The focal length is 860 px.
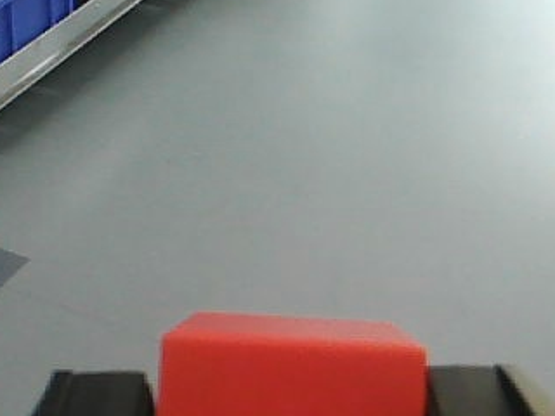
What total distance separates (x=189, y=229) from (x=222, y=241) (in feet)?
0.261

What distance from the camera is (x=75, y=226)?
1.711m

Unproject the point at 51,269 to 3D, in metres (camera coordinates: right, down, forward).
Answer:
(-0.425, 0.116, 1.614)

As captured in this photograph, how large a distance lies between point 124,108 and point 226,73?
28.4 cm

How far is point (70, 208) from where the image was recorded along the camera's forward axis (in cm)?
175.6

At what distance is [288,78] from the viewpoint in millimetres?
2149

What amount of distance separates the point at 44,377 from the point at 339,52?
1212 mm

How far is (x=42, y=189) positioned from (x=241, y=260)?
490 mm

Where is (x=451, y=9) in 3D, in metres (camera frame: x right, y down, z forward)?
(0.497, -0.567, 2.428)

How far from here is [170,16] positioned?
2.448m

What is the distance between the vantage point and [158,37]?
2.344 m

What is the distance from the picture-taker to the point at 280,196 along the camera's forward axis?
176.7cm

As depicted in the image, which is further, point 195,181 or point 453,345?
point 195,181

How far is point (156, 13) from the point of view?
246.0 centimetres

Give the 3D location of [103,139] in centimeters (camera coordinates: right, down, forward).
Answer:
(-39.8, -15.7, 195.7)

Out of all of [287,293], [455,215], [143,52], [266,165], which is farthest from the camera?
[143,52]

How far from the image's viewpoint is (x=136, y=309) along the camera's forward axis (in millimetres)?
1527

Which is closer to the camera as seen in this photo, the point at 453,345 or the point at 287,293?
the point at 453,345

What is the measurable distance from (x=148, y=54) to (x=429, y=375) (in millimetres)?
2227

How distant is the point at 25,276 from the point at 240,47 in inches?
37.72

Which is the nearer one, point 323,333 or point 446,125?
point 323,333

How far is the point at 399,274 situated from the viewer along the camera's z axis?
61.97 inches

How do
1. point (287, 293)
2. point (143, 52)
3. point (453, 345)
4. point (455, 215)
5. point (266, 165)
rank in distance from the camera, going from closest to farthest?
point (453, 345) → point (287, 293) → point (455, 215) → point (266, 165) → point (143, 52)
